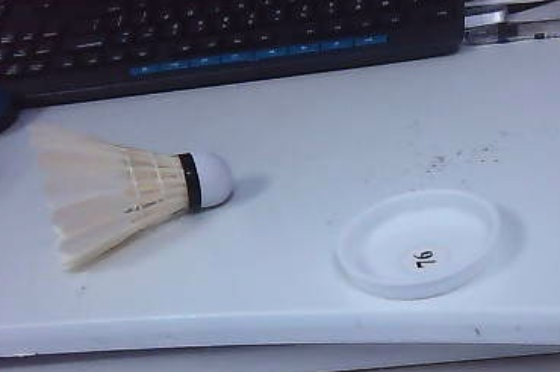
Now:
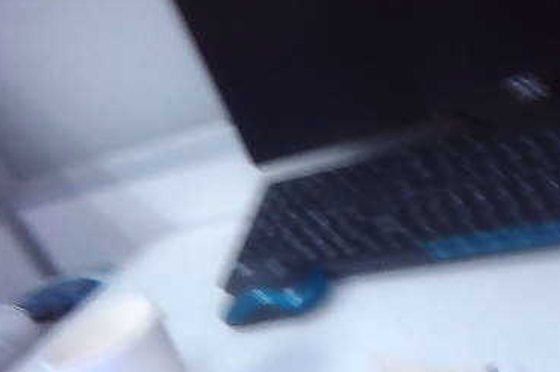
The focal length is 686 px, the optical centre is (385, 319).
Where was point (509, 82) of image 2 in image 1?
out of view
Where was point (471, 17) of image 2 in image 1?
out of view
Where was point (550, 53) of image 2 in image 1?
out of view
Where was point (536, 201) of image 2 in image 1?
[251, 21]
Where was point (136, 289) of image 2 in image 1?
out of view
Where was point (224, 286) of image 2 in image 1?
out of view
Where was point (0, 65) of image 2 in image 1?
out of view
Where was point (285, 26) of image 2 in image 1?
out of view
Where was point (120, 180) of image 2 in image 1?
out of view
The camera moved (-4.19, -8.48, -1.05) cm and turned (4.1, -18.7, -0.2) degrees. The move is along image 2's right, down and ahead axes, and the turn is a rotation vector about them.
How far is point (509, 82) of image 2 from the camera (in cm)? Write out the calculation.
In image 1: out of view, so can't triangulate
Estimated depth ≈ 52.9 cm
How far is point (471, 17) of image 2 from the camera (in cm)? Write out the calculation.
In image 1: out of view, so can't triangulate
Estimated depth ≈ 50.5 cm
